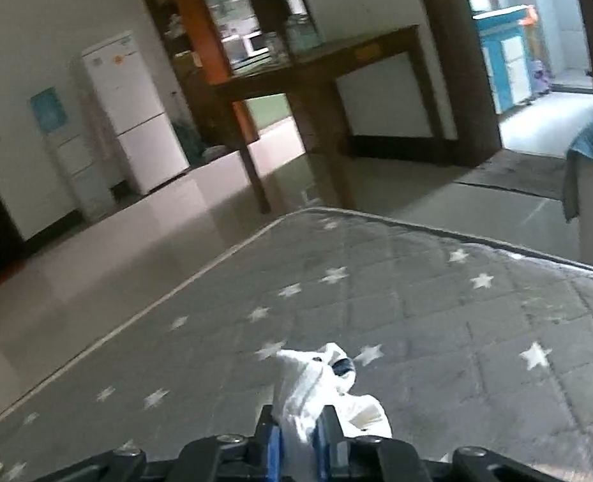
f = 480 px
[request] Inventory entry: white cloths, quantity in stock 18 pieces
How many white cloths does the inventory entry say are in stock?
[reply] The entry lists 18 pieces in stock.
[request] in the picture how much farther away the wooden table @ x=322, y=77 is than the cloth @ x=315, y=384
Measure in meters. Leave out the unit.
[reply] 1.83
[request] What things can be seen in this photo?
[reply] There is a gripper, a white cloth, a grey star-patterned cover, a wooden table, a white fridge and a blue and white cabinet.
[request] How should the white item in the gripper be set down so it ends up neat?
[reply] Lower it gently, then spread it flat.
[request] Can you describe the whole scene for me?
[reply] A black gripper holds a crumpled white cloth above a grey quilted surface patterned with pale stars. Beyond it is a home interior with a shiny tiled floor, a wooden table and a white fridge against the wall. Doorways at the back lead to other rooms, one of which has a blue and white cabinet.
